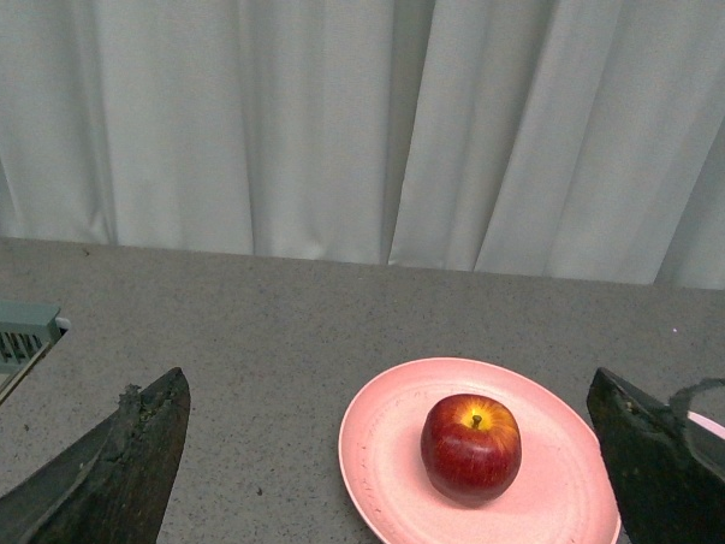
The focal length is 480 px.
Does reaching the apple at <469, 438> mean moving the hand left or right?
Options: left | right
right

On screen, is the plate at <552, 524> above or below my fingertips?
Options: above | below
below

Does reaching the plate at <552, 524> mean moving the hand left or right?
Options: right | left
right

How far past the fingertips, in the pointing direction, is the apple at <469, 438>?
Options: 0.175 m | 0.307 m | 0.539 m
0.175 m

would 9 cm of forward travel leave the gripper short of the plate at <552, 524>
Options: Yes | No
Yes

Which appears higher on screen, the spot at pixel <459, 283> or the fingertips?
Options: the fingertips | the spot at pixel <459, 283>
the spot at pixel <459, 283>

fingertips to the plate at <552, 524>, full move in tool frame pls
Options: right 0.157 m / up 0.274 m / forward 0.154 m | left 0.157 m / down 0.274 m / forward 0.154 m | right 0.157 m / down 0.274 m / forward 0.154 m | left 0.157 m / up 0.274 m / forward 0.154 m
right 0.157 m / down 0.274 m / forward 0.154 m

